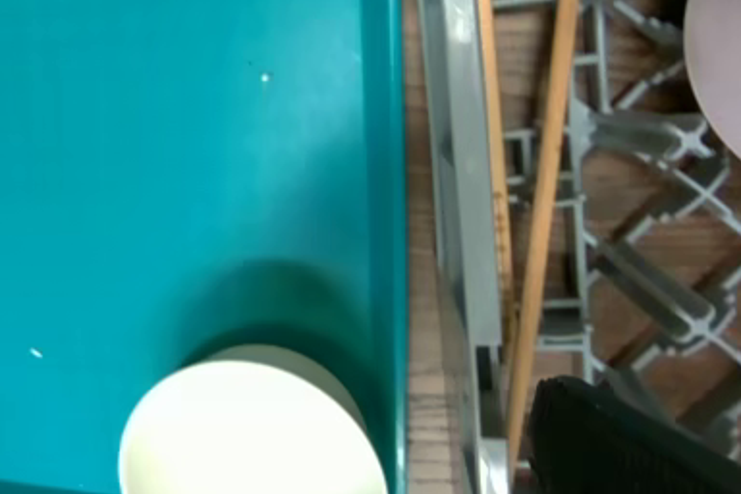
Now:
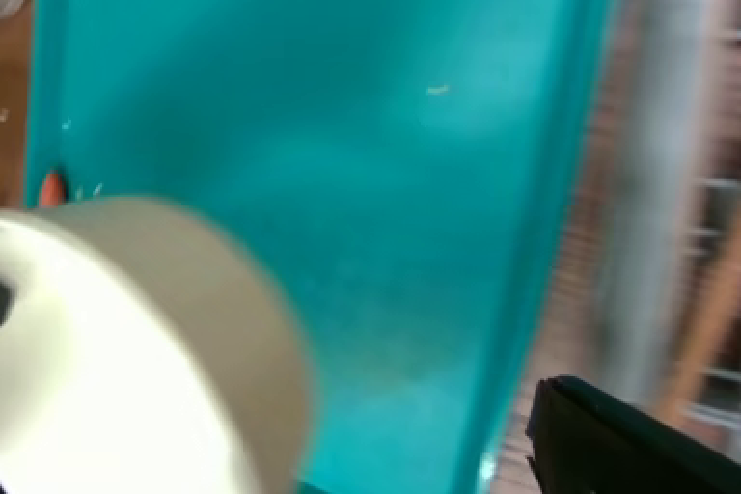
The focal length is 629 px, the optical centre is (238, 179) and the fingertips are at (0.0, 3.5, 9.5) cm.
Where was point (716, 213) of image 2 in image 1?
[520, 161]
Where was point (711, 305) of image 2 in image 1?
[533, 247]
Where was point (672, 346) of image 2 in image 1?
[514, 290]
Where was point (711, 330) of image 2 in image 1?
[540, 269]
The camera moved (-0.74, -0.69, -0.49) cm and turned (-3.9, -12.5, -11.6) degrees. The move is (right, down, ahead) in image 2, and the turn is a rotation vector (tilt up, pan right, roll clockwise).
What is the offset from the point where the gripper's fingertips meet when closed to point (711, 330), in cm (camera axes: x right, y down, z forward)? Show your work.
In image 1: (540, 269)
Lens distortion: small, but the parallax is too slight for a reliable depth
Depth by eye ≈ 22.2 cm
Right of the camera ≈ 16.9 cm
Down from the camera ≈ 5.4 cm
From the fingertips = (right, down, depth) − fingertips = (16.9, 5.4, 22.2) − (0.0, 3.5, 9.5) = (16.9, 1.9, 12.7) cm
Between the fingers? no
